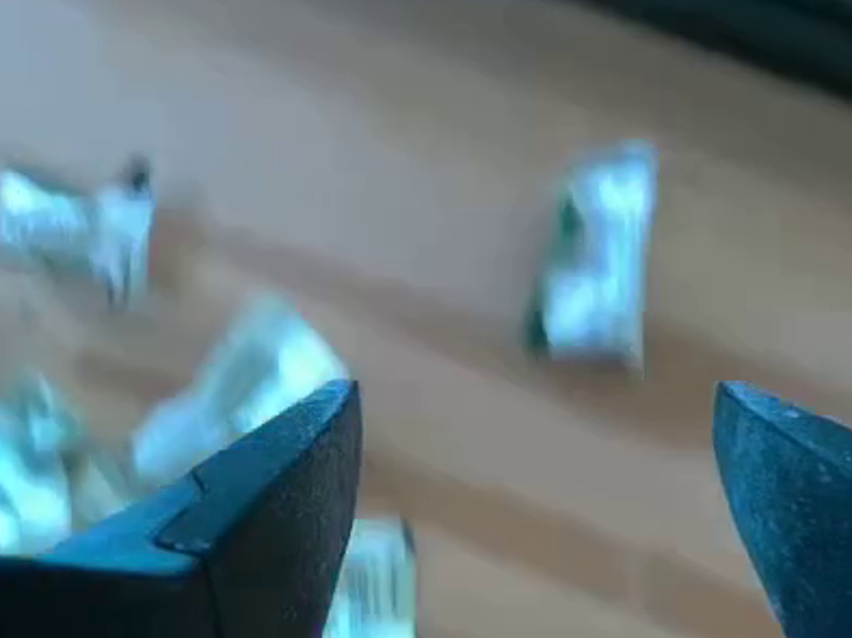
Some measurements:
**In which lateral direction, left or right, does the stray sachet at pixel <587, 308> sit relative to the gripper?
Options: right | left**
right

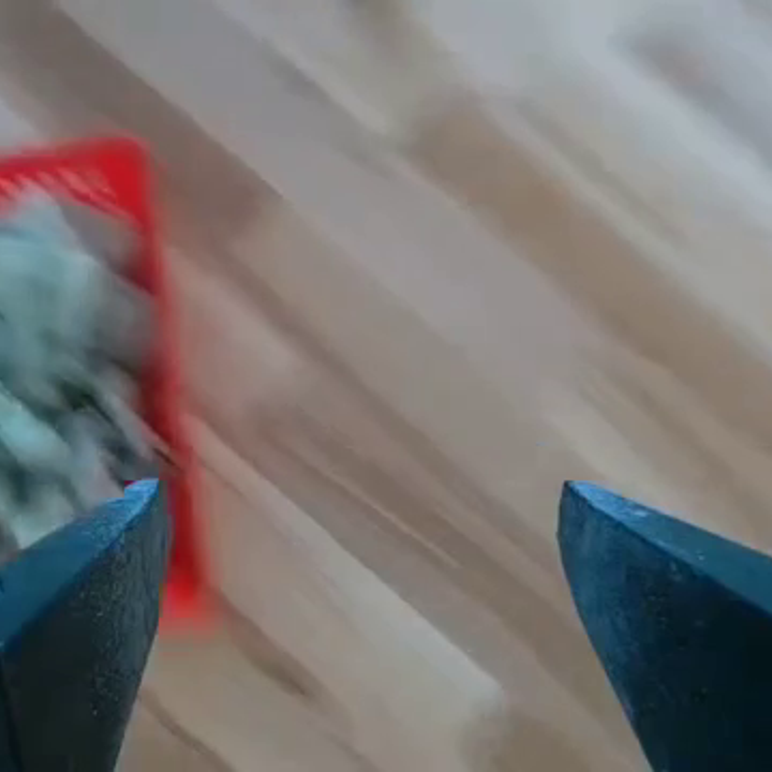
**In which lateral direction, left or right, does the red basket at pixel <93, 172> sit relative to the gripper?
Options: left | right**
left

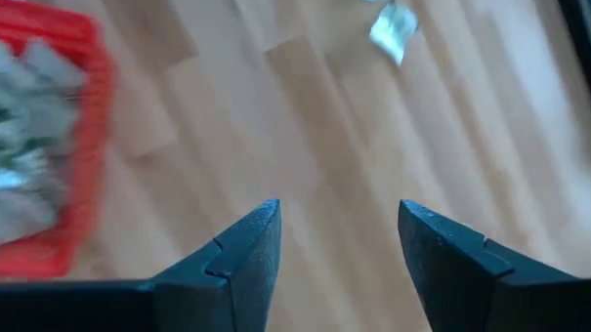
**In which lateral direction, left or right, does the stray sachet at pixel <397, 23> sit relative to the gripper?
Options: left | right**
right

